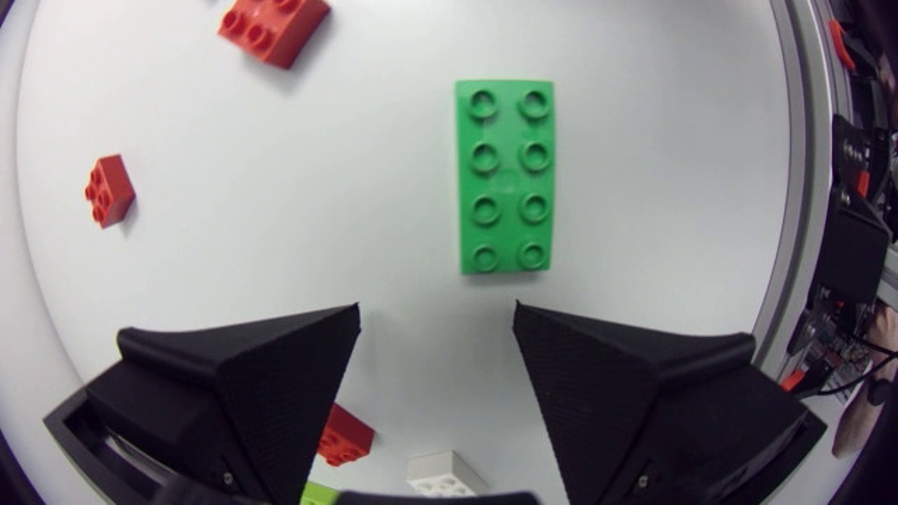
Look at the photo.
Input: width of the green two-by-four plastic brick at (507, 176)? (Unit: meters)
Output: Somewhere near 0.031m.
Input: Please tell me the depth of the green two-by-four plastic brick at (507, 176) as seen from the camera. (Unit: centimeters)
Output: About 9.6cm.
